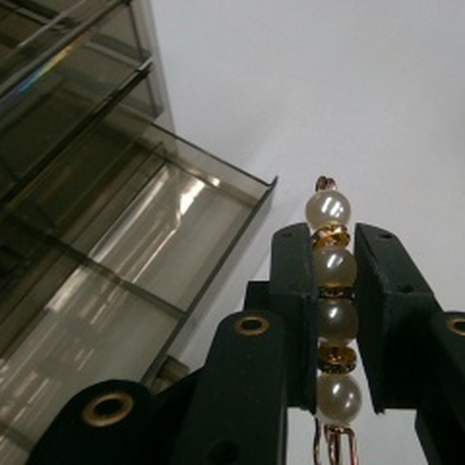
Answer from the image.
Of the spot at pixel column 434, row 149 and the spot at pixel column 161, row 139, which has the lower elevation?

the spot at pixel column 434, row 149

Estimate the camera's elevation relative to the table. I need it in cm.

20.0 cm

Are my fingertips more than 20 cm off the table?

no

